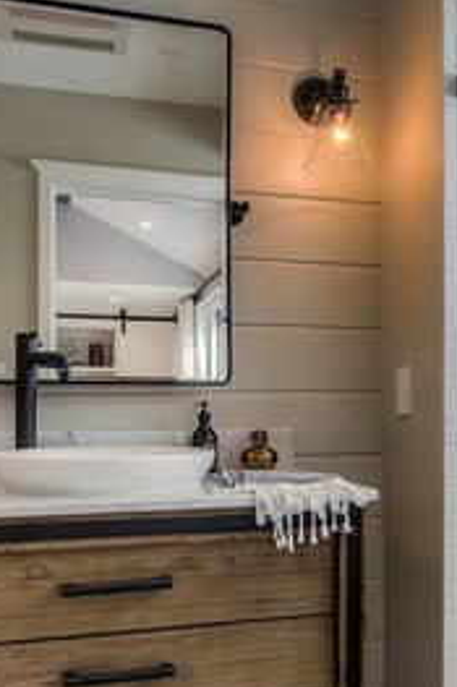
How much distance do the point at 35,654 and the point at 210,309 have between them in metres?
1.00

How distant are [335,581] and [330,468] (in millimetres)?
648

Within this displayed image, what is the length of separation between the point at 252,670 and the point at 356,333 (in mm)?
1037

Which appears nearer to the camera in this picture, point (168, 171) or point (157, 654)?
point (157, 654)

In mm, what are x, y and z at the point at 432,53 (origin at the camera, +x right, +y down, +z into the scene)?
(509, -704, 1929)

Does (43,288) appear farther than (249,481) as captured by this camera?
Yes

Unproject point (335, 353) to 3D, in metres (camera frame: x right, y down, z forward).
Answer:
(0.30, 0.03, 2.13)

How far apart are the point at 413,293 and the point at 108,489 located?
37.9 inches

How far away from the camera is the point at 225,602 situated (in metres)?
1.41

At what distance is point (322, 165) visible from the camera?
85.0 inches

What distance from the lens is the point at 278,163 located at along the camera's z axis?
2.16m

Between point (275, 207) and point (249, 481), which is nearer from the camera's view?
point (249, 481)

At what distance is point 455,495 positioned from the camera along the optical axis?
1.73 meters

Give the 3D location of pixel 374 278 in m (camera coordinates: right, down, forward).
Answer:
(0.42, -0.18, 2.17)

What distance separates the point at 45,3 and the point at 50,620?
1.48 metres

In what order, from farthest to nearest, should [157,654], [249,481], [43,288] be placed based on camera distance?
1. [43,288]
2. [249,481]
3. [157,654]

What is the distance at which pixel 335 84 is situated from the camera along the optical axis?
2019mm

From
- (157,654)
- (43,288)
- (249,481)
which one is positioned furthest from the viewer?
(43,288)

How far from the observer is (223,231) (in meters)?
2.08

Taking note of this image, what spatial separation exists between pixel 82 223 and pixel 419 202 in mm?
842

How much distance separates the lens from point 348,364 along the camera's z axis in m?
2.13

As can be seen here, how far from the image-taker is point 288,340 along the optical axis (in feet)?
6.92

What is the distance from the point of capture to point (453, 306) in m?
1.79
